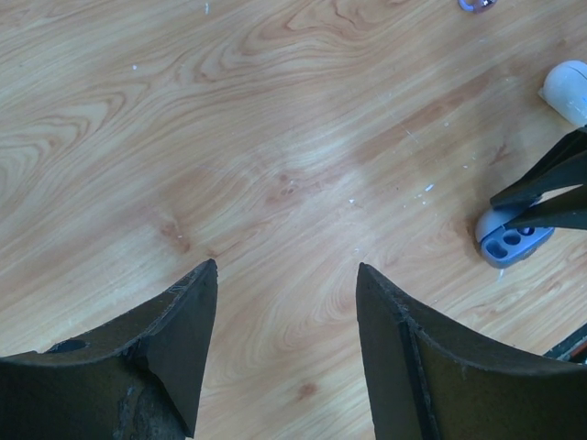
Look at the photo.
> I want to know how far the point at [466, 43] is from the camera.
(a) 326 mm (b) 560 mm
a
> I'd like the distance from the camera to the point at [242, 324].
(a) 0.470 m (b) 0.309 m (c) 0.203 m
b
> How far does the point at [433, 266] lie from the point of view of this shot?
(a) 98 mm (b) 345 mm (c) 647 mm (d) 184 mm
b
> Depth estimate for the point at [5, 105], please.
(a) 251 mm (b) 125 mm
a
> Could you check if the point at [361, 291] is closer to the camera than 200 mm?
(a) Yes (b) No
a
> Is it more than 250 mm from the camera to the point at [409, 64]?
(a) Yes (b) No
a
